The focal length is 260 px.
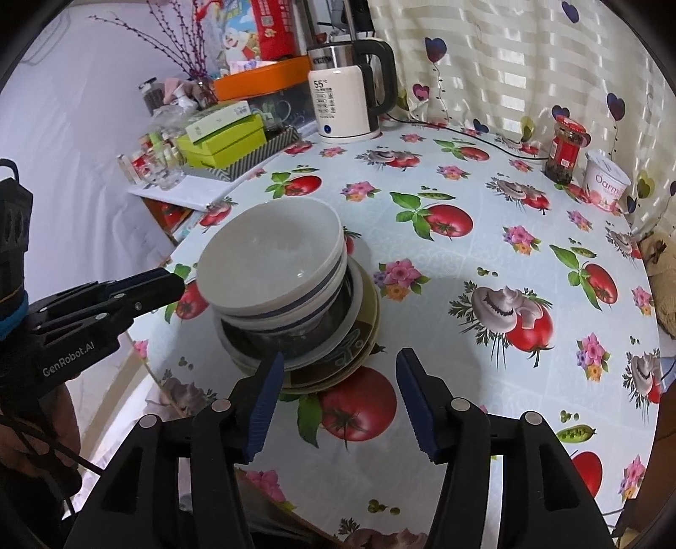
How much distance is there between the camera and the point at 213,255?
7.13 inches

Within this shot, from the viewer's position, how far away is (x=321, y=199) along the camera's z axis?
382 mm

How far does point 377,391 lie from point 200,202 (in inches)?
19.54

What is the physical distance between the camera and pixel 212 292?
0.512 ft

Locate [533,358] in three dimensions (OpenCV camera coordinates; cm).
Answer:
(18.6, 6.8, 18.9)

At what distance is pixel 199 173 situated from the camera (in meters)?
0.55

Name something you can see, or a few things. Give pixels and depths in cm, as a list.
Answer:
- white bowl (270, 248): 19.4 cm
- olive plate (365, 333): 20.5 cm
- blue-striped bowl (296, 312): 15.2 cm

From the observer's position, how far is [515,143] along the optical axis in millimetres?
443

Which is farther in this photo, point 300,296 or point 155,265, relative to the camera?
point 155,265

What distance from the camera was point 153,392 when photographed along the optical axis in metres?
0.42

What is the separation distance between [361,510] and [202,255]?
0.23 m

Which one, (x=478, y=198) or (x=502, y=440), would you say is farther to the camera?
(x=478, y=198)

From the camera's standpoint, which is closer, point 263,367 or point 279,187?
point 263,367

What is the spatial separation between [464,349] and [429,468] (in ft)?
0.36

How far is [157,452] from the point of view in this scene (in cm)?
5.2

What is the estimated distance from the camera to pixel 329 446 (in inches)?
7.22

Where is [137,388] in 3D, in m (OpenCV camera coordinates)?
(-0.522, 0.265, 0.492)

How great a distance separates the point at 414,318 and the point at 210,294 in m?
0.18
